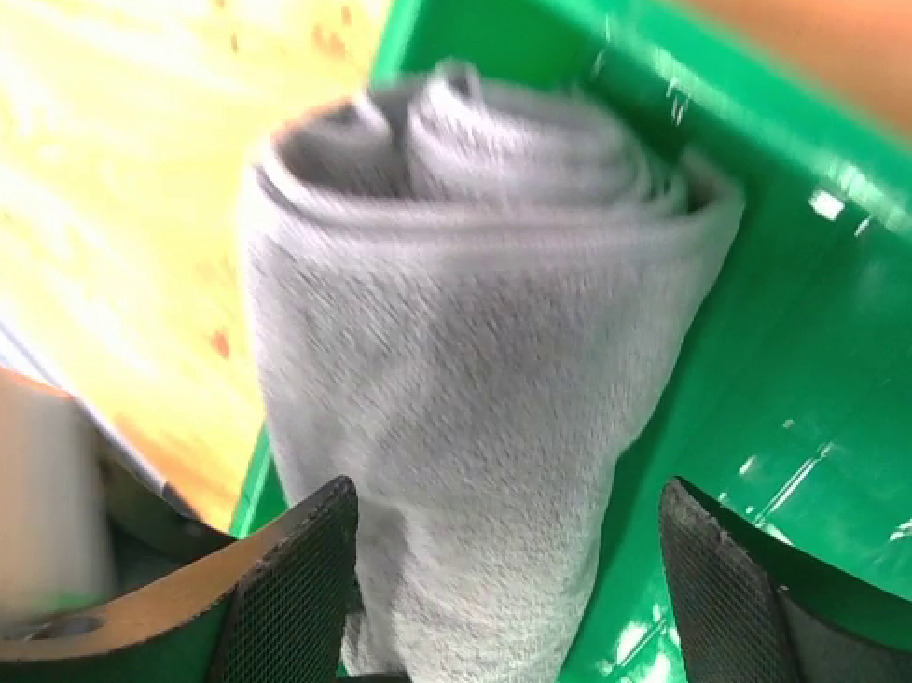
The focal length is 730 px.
Q1. Checking: how far is the grey towel at (480,273) from my camera right now? In meters, please.
A1. Approx. 0.139 m

Q2. Where does the green tray at (894,390) sit, left or right, with respect to the gripper?
A2. Right

Q3. What is the depth gap between the gripper fingertips and the green tray at (894,390), along the approach direction only? In meters, please.
A3. Approx. 0.029 m

